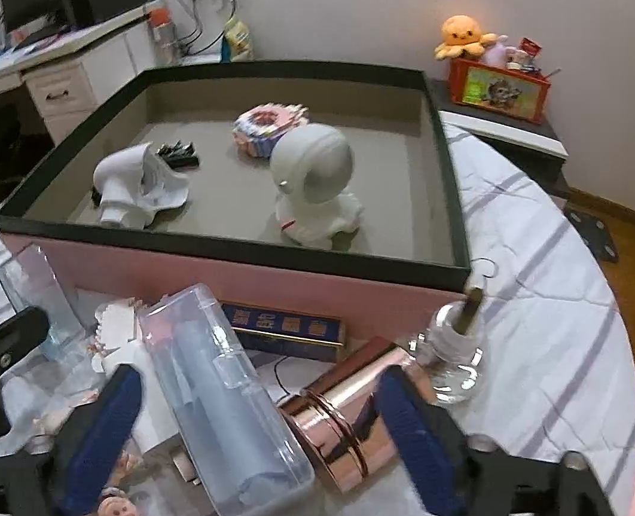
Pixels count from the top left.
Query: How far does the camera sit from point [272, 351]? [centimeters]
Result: 18.0 cm
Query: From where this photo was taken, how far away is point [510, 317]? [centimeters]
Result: 19.3 cm
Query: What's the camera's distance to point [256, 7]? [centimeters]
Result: 113.9 cm
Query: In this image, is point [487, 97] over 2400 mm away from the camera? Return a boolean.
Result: False
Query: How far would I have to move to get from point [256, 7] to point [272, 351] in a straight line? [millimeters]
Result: 1388 mm
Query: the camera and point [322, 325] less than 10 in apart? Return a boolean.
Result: True
